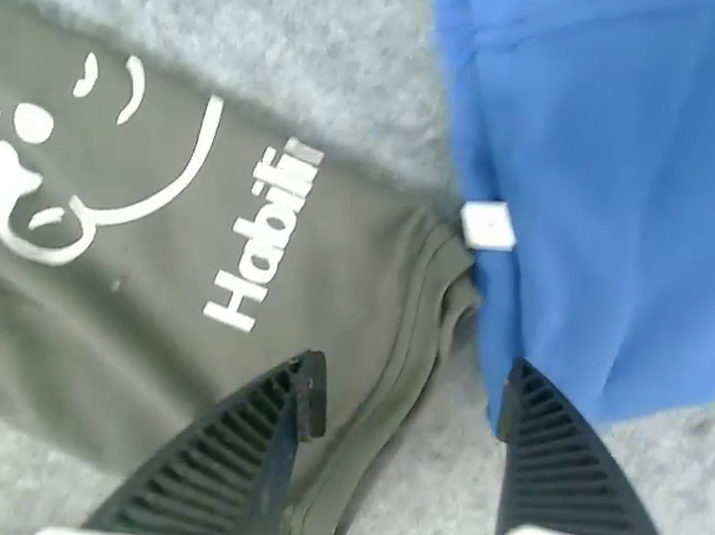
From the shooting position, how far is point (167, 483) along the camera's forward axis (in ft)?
0.284

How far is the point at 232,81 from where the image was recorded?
0.606ft

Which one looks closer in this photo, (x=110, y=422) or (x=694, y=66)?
(x=694, y=66)

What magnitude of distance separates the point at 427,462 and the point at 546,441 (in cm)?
14.9

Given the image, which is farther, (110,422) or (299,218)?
(110,422)

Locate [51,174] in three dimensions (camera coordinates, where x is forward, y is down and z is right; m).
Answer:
(0.194, -0.032, -0.104)

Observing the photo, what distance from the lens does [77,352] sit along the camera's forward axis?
21.9 centimetres

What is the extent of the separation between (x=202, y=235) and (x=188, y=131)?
3.7cm

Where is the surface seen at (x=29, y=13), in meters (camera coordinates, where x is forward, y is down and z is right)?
(0.177, -0.079, -0.102)

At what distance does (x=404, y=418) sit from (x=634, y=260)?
107 millimetres

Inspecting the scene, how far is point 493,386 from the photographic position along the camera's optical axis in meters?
0.194

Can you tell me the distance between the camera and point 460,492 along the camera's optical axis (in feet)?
0.807

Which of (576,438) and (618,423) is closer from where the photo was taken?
(576,438)

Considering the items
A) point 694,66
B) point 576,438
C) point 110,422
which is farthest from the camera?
point 110,422

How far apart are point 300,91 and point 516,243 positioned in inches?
3.40

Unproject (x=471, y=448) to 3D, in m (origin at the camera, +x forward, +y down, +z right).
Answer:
(0.238, 0.077, 0.049)

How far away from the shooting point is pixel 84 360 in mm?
220

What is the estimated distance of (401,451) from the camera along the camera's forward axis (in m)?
0.238

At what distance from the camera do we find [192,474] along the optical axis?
0.292 ft

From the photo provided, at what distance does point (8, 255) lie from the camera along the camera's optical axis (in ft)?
0.671

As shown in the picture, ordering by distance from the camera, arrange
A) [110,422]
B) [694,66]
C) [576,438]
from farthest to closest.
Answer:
1. [110,422]
2. [694,66]
3. [576,438]

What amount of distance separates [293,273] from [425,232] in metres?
0.051

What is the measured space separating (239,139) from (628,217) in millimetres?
132
